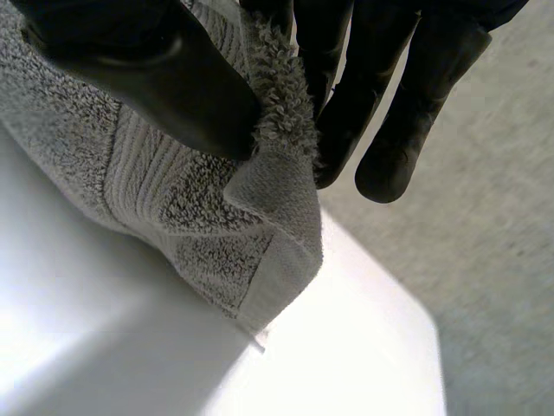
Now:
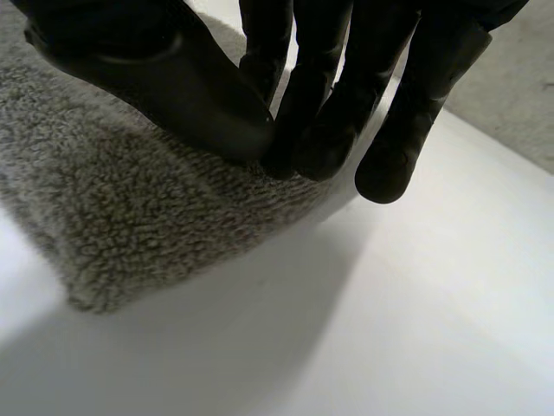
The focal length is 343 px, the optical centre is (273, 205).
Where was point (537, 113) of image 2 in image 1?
[381, 224]
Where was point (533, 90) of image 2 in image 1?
[380, 206]
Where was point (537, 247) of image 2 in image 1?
[314, 348]
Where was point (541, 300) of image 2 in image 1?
[285, 394]
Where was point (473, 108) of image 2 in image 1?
[339, 210]
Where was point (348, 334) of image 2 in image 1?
out of view
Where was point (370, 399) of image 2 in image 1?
out of view
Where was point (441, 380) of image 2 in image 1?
out of view
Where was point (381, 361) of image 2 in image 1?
out of view
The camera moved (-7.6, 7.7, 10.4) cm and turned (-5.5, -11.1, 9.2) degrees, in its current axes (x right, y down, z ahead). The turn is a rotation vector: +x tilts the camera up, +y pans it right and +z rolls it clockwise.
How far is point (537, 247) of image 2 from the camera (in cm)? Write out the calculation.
In image 1: (314, 348)
Lens distortion: small
Without the rotation = (314, 348) rotated by (5.5, 11.1, -9.2) degrees = (402, 303)
Shift in x = 402 - 537 = -135 px
Pixels from centre = 402 - 273 = 129 px
Depth = (focal length * move right - pixels from centre * move ahead) / shift = (343 * (-7.6) - 129 * 10.4) / (-135) = (-2606.8 - 1341.6) / (-135) = -3948.4 / (-135) = 29.2 cm
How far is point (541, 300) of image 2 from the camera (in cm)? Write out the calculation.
In image 1: (285, 394)
Lens distortion: small
Without the rotation = (285, 394) rotated by (5.5, 11.1, -9.2) degrees = (378, 349)
Shift in x = 378 - 541 = -163 px
Pixels from centre = 378 - 273 = 105 px
Depth = (focal length * move right - pixels from centre * move ahead) / shift = (343 * (-7.6) - 105 * 10.4) / (-163) = (-2606.8 - 1092) / (-163) = -3698.8 / (-163) = 22.7 cm
